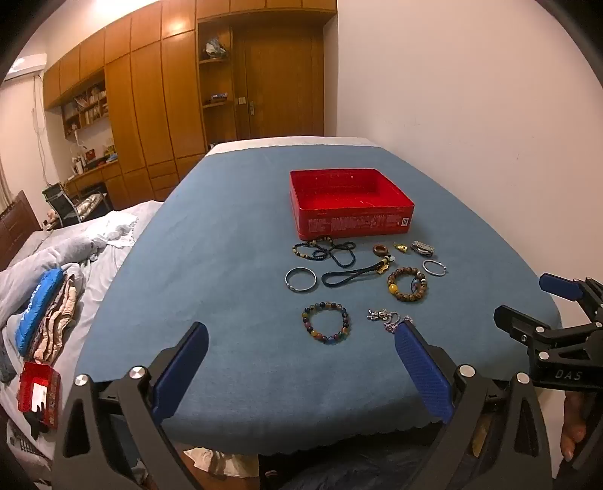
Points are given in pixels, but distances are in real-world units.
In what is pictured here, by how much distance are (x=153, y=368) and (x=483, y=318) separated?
42.0 centimetres

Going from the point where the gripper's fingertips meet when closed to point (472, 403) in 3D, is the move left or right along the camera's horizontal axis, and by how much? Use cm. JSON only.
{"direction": "right", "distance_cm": 5.2}

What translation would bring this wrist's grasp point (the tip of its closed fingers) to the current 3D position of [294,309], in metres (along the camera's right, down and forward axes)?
(-0.010, 0.041, 0.191)

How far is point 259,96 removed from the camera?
223.6cm

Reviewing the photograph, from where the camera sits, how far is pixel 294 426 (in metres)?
0.203

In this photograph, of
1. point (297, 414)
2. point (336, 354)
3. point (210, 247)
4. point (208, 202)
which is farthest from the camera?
point (208, 202)

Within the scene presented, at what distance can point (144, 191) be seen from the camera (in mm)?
2121

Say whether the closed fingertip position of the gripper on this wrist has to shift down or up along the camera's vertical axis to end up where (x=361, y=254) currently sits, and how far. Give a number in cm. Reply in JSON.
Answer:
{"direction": "up", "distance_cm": 3.7}

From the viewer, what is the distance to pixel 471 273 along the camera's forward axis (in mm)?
366

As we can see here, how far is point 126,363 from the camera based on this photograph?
0.776 feet

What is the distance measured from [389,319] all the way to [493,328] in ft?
0.633

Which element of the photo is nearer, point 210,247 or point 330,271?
point 330,271

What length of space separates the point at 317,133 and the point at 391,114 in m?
1.792

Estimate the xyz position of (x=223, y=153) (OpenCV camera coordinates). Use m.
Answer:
(-0.397, -0.518, 1.048)

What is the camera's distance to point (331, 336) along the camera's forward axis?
284 mm

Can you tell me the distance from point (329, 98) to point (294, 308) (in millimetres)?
2601

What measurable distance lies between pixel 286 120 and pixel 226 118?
2.495 ft

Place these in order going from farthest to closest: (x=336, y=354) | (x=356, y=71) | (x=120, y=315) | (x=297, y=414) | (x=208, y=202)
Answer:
(x=356, y=71), (x=208, y=202), (x=120, y=315), (x=336, y=354), (x=297, y=414)

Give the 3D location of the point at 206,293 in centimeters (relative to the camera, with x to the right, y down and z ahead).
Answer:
(-15.2, 6.0, 34.6)

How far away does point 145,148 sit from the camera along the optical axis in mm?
1840

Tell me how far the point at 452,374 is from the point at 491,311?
0.361 metres

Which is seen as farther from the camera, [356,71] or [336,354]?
[356,71]

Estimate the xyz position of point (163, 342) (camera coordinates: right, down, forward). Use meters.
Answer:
(-0.197, 0.123, 0.272)

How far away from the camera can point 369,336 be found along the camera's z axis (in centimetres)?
28.4

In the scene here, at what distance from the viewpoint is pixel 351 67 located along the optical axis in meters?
1.391

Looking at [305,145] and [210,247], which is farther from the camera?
[305,145]

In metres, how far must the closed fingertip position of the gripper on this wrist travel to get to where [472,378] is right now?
0.096
